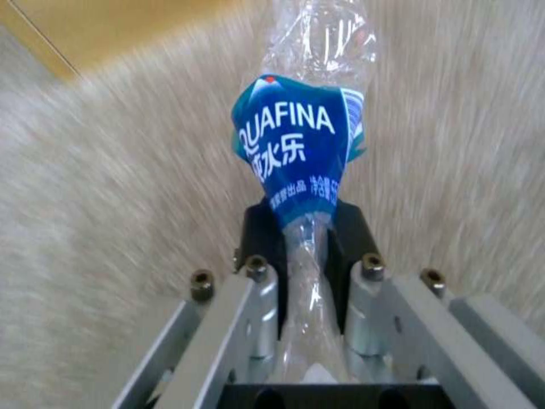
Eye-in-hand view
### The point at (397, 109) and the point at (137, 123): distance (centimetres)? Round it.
22

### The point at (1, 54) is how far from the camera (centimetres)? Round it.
28

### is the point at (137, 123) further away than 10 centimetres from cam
Yep.

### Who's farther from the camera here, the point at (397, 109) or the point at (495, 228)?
point at (397, 109)

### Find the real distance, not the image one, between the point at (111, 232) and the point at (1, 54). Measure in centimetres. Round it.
21

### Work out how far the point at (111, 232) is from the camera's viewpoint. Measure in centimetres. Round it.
22

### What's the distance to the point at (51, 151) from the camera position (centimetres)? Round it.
25

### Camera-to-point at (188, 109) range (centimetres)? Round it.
24

